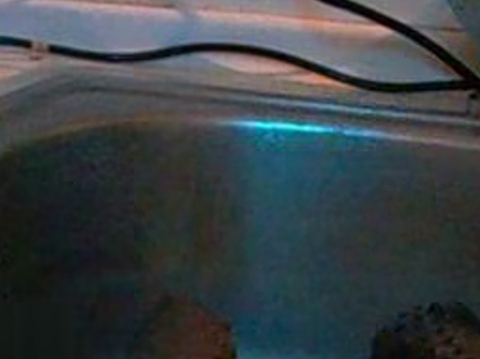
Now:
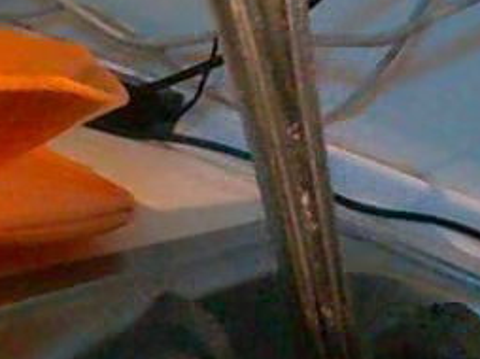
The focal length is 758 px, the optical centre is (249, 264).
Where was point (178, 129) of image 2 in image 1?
out of view
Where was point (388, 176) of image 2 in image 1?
[137, 17]
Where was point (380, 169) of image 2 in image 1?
[127, 11]
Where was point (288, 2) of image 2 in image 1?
moved
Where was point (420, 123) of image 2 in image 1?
out of view
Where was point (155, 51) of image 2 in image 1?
out of view
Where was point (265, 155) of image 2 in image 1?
moved
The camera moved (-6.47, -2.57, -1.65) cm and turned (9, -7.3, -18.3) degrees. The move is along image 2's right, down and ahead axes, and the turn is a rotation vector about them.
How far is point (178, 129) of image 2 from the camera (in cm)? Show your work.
Same point in image 1: out of view, so can't triangulate
Depth by eye ≈ 56.9 cm
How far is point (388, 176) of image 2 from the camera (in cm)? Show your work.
Same point in image 1: (137, 17)
Lens distortion: small
Corrected for the turn = (137, 17) rotated by (-9, 7.3, 18.3) degrees = (296, 136)
Shift in x = 296 − 388 = -92 px
Pixels from centre = 296 − 249 = 47 px
Depth = (focal length × move right − pixels from centre × move ahead) ÷ shift = (758 × (-6.47) − 47 × (-1.65)) ÷ (-92) = (-4904.26 − (-77.55)) ÷ (-92) = -4826.71 ÷ (-92) = 52.5 cm
